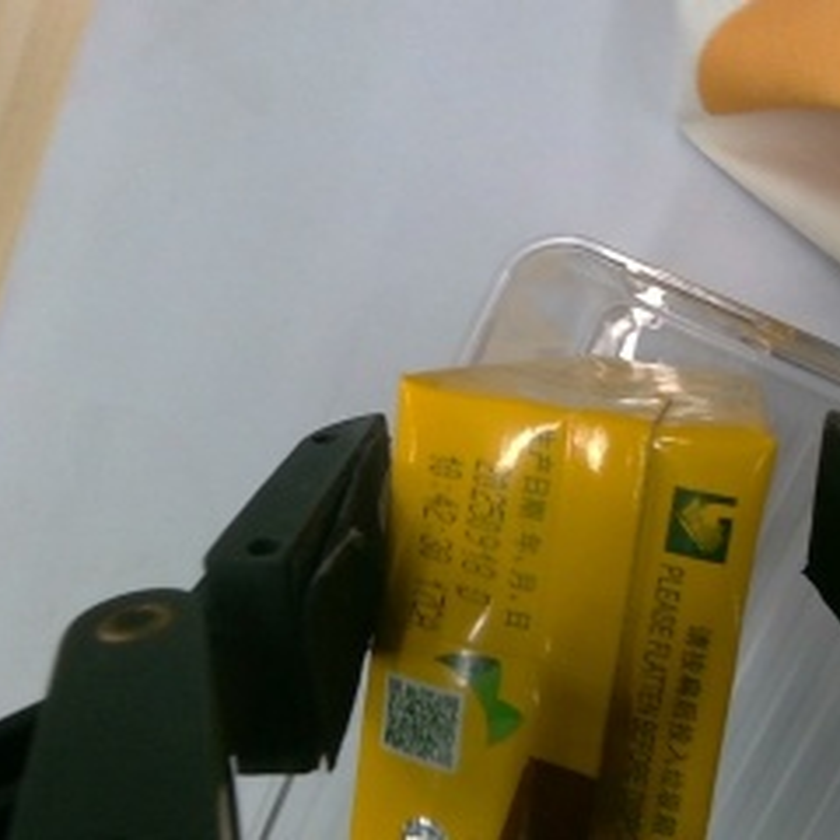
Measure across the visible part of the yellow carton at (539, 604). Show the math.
True size ≈ 3.5 cm
Edges: (389, 588), (737, 627)
Size in the image = √((737 − 389)² + (627 − 588)²) = 350 px
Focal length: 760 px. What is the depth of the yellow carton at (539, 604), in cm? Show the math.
Depth = focal length × true size ÷ size in the image = 760 × 3.5 ÷ 350 = 7.6 cm
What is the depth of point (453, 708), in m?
0.079
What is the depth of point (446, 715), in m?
0.078
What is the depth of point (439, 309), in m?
0.201
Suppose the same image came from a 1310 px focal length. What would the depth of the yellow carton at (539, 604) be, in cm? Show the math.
Depth = focal length × true size ÷ size in the image = 1310 × 3.5 ÷ 350 = 13.1 cm
